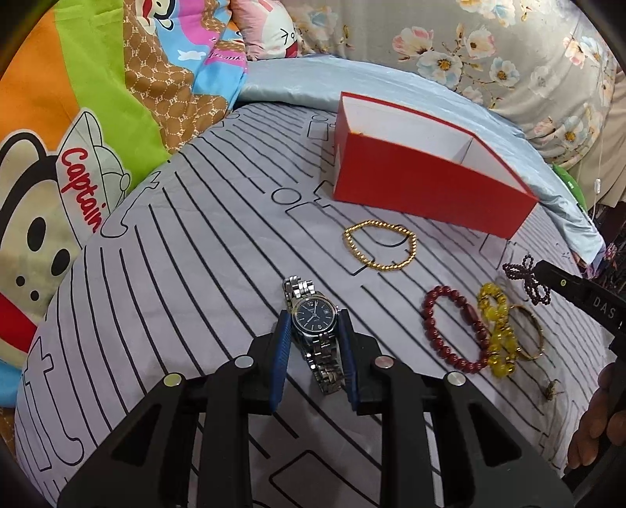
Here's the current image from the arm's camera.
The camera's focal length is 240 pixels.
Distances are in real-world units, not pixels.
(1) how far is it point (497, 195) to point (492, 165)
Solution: 12.6 centimetres
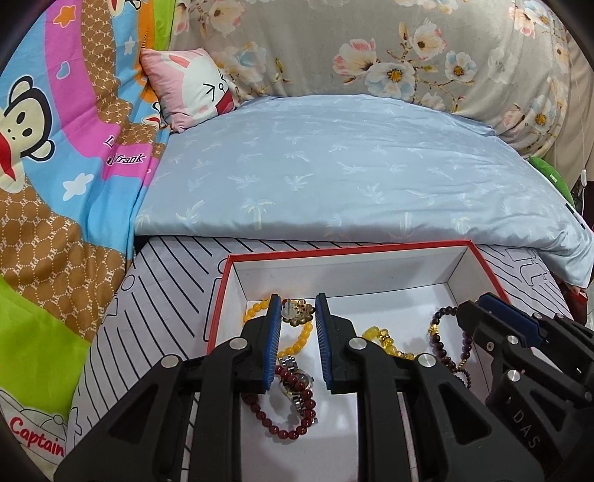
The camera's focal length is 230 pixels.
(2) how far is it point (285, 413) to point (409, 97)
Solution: 110.0 centimetres
